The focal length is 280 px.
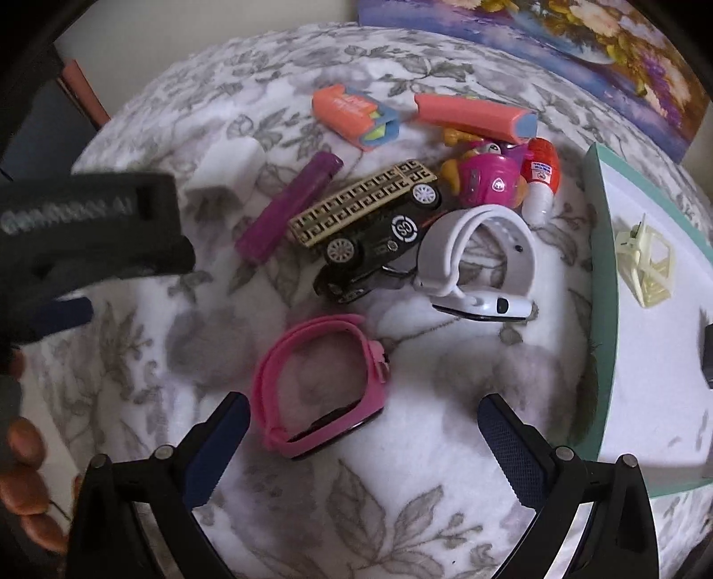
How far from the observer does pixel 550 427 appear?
0.104m

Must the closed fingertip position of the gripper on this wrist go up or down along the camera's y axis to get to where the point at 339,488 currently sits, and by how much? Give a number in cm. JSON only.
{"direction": "down", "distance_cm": 4.2}

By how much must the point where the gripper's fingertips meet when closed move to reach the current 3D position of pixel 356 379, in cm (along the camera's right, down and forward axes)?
(-0.3, -0.7, -1.1)

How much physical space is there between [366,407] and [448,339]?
50mm

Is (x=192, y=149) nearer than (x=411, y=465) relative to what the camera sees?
No

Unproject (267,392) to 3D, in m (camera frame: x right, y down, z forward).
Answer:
(-0.041, 0.034, 0.110)

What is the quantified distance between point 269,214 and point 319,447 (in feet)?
0.384

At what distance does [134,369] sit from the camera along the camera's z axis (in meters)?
0.127

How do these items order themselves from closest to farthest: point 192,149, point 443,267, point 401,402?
point 443,267
point 401,402
point 192,149

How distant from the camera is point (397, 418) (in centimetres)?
11.3

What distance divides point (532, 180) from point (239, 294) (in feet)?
0.588

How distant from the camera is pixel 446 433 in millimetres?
109

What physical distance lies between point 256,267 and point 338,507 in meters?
0.127

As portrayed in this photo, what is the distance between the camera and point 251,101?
0.605ft

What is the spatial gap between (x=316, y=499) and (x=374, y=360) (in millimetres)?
71

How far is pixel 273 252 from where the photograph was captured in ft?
0.455

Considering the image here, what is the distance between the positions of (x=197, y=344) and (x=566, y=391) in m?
0.196

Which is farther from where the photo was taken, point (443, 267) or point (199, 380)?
point (199, 380)

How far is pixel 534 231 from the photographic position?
132 millimetres

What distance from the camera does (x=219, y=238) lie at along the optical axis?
14.5 centimetres

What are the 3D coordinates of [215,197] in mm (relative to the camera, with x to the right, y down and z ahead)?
(-89, -71, 139)

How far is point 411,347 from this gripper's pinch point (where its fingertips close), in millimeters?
32

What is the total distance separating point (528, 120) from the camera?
0.102 meters

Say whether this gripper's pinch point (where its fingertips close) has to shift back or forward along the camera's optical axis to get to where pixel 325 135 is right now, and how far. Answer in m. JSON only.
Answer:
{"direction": "forward", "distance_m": 0.034}

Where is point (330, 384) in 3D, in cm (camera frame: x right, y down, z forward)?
(-1.4, 3.1, 11.8)

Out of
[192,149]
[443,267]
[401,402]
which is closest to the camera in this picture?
[443,267]
